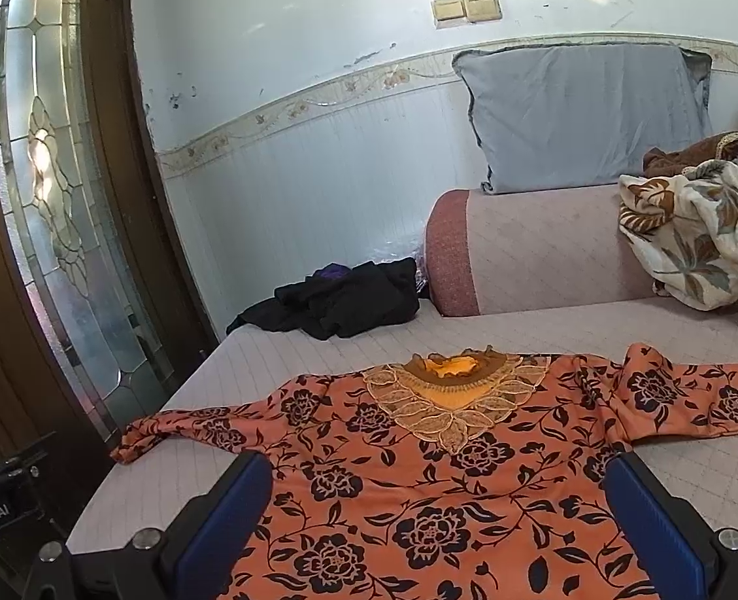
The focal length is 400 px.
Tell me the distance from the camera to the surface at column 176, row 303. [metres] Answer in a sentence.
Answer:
The surface at column 176, row 303 sits about 1.214 m away.
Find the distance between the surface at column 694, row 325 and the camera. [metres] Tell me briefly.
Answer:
Maybe 0.508 m.
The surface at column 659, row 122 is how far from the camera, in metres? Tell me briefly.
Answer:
Estimated at 0.676 m.
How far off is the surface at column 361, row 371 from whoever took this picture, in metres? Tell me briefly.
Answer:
0.642 m.
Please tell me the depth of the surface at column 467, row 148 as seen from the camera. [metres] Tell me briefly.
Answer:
Estimated at 0.961 m.
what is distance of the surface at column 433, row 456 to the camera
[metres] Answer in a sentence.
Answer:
The surface at column 433, row 456 sits about 0.435 m away.
